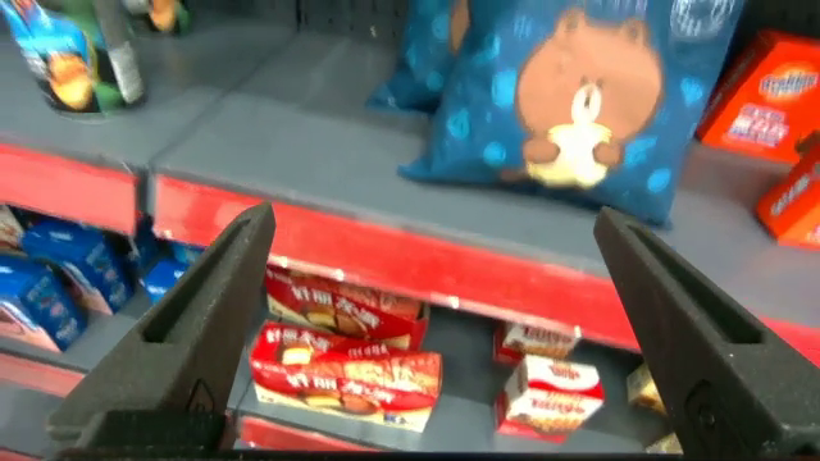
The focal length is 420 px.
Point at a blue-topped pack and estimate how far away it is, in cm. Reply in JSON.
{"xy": [584, 76], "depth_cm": 23.5}
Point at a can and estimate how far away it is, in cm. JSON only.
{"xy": [69, 32], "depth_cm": 25.6}
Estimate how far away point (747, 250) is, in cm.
29.5
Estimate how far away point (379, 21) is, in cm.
42.9
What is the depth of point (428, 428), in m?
0.549
